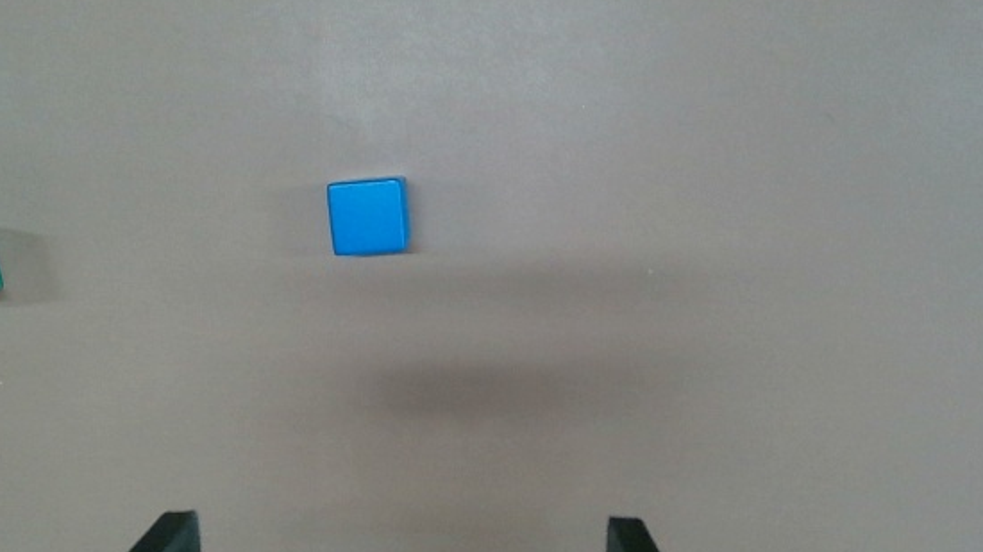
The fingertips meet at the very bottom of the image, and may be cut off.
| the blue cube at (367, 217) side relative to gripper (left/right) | left |
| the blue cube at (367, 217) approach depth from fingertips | 320 mm |
